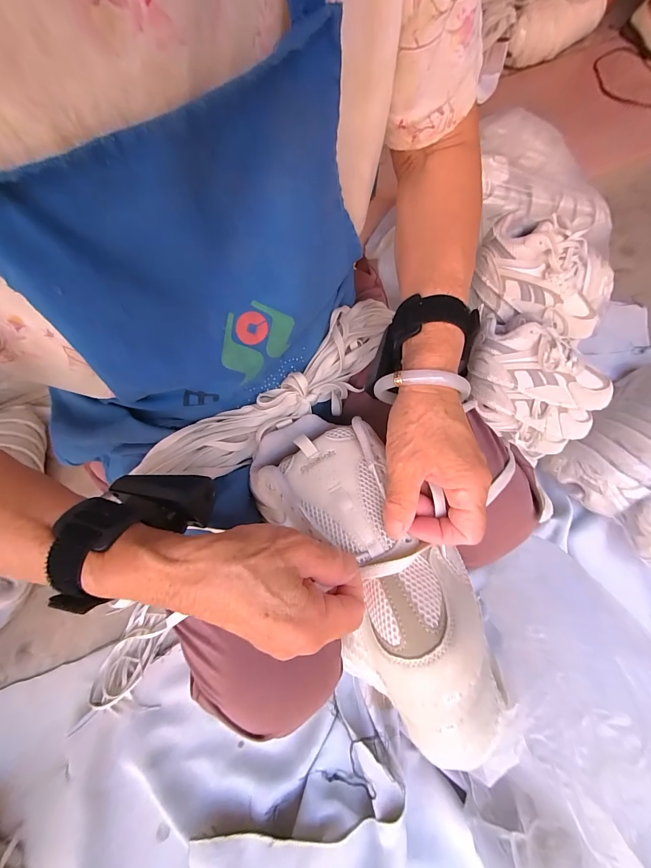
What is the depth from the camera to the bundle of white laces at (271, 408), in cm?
33.0
